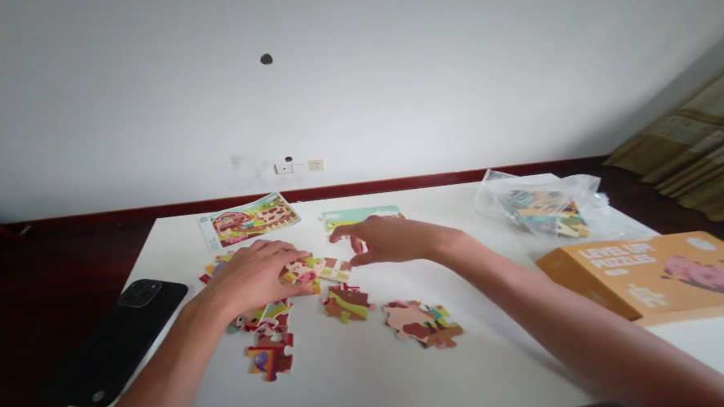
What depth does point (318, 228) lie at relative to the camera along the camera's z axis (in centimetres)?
46.5

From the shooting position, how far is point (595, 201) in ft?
1.75

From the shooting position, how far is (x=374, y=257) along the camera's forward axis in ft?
1.04

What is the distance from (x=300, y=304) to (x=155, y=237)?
0.33 meters

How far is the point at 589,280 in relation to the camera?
36.7cm

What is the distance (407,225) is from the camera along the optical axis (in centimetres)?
29.9

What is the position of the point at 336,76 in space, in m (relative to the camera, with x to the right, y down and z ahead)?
(-0.125, -0.769, 1.182)

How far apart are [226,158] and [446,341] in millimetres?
1278

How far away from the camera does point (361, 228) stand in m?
0.33

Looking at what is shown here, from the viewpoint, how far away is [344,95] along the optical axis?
122.9 centimetres

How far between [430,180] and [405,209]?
49.18 inches

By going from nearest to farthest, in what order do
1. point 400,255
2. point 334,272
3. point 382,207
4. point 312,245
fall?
1. point 400,255
2. point 334,272
3. point 312,245
4. point 382,207

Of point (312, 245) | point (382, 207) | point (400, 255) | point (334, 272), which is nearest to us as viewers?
point (400, 255)

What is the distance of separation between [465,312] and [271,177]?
1.22m

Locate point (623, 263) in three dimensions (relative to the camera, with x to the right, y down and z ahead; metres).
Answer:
(0.337, 0.105, 0.388)

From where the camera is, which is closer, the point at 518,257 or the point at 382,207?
the point at 518,257

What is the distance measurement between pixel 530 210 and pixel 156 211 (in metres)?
1.70

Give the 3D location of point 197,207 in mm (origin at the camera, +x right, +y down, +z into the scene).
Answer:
(-909, 29, 1256)

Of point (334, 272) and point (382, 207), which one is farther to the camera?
point (382, 207)

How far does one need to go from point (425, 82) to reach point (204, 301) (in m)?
1.51

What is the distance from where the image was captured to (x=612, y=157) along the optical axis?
75.87 inches

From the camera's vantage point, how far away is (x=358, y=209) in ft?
1.74

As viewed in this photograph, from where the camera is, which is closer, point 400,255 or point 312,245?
point 400,255
